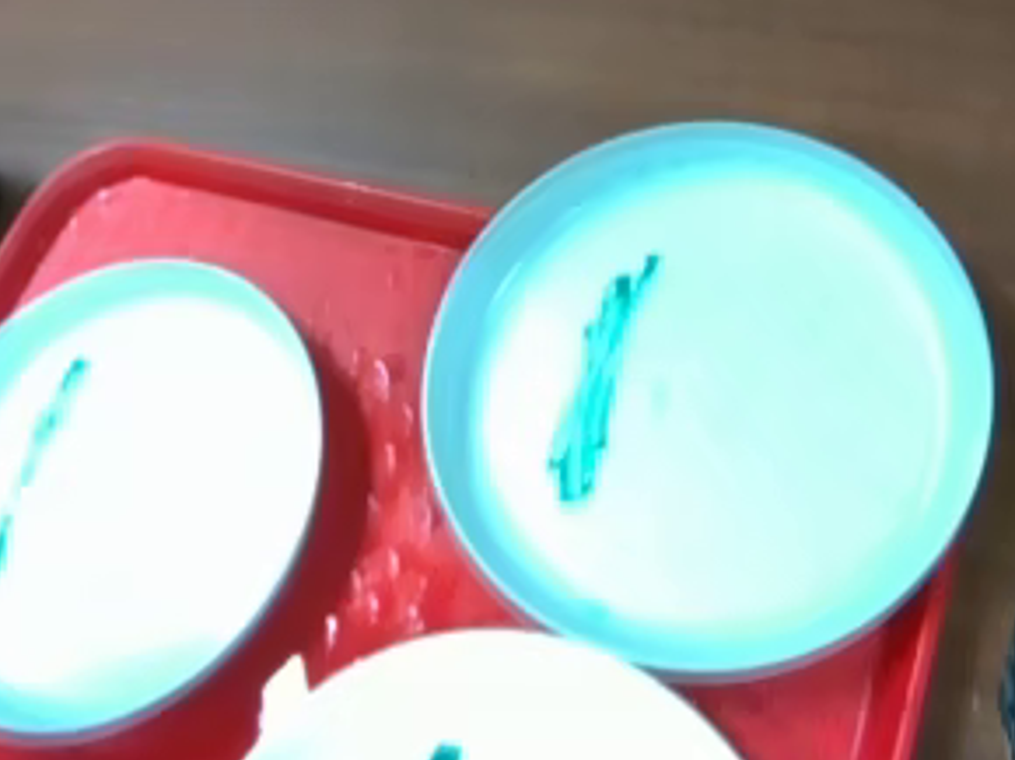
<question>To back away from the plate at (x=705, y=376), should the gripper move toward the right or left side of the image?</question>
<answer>Left.</answer>
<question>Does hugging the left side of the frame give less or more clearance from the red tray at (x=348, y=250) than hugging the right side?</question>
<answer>Less.</answer>
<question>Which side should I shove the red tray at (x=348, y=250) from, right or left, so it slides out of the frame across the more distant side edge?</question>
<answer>Left.</answer>
